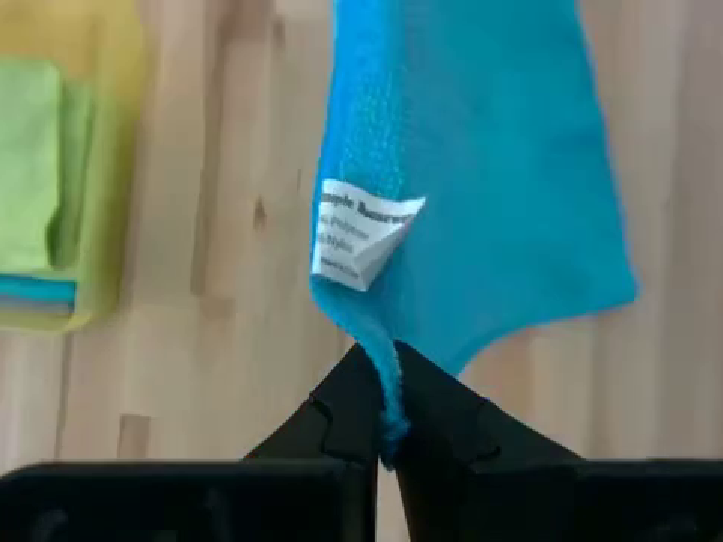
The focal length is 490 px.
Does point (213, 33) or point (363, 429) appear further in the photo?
point (213, 33)

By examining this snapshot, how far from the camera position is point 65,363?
36.4 centimetres

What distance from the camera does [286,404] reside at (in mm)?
365

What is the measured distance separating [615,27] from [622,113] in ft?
0.217

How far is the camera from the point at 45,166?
315mm

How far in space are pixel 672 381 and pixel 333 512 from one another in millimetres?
410

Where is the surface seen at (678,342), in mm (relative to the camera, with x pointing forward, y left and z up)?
(369, -234, -53)

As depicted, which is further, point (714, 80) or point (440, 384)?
point (714, 80)

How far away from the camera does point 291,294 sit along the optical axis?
36.8cm

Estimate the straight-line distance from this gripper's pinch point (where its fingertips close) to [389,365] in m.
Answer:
0.019

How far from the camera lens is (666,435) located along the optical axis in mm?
366

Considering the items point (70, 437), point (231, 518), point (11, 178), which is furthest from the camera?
point (70, 437)

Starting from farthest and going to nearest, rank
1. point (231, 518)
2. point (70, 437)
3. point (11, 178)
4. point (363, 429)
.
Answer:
point (70, 437) > point (11, 178) > point (363, 429) > point (231, 518)

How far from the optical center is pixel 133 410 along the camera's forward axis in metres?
0.363

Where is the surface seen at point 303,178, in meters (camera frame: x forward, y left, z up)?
(0.372, 0.045, 0.071)

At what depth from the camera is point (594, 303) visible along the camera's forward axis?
0.367m

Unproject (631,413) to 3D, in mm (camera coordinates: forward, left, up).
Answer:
(367, -199, -105)

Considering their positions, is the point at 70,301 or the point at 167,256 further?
the point at 167,256

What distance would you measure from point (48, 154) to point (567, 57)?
1.236 ft

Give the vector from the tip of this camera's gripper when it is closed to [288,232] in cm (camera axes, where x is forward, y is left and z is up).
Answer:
(26.1, 6.1, 4.9)

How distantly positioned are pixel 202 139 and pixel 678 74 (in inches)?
14.33

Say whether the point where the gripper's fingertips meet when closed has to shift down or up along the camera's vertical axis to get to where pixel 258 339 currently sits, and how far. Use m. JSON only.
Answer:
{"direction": "down", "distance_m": 0.032}

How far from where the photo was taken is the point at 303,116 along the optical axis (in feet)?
1.228

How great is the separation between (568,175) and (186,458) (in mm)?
357

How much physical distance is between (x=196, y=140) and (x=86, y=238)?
0.368 ft

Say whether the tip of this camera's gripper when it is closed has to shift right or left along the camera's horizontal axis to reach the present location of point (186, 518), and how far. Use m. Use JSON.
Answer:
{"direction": "left", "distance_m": 0.017}

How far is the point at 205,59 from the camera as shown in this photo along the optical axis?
1.230 ft
